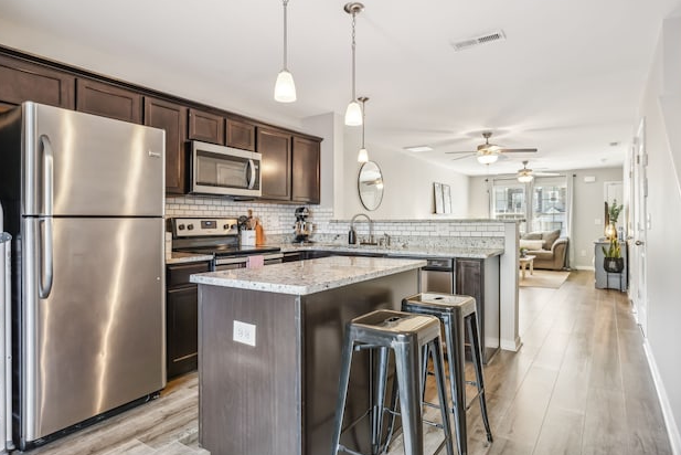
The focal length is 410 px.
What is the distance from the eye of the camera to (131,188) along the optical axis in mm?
2505

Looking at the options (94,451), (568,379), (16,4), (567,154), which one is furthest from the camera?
(567,154)

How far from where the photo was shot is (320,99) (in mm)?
4466

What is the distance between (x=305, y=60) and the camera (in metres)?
3.38

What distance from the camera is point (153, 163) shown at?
2.64 metres

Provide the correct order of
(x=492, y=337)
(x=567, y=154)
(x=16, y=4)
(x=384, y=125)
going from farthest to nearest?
(x=567, y=154) > (x=384, y=125) > (x=492, y=337) > (x=16, y=4)

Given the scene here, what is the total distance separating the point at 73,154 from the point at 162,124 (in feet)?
3.66

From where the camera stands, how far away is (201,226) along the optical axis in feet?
12.9

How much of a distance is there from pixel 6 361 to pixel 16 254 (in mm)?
542

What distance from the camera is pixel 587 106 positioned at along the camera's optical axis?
4752 millimetres

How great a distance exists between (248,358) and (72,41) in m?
2.74

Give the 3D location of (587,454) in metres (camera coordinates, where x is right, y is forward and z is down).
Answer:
(1.22, 2.05, 1.12)

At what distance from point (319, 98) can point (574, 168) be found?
795 cm

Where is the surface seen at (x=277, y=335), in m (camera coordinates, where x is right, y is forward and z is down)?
(-0.25, 1.64, 0.43)

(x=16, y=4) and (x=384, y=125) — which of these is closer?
(x=16, y=4)

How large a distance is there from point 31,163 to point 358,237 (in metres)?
3.22

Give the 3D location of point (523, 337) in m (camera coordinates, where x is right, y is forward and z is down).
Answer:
(1.82, 4.12, 1.09)

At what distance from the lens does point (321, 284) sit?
1.60m

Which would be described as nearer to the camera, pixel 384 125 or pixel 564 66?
pixel 564 66

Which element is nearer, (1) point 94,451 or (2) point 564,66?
(1) point 94,451

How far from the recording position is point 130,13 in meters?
2.61

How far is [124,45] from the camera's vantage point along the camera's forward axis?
10.1ft

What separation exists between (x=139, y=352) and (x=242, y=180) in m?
1.85
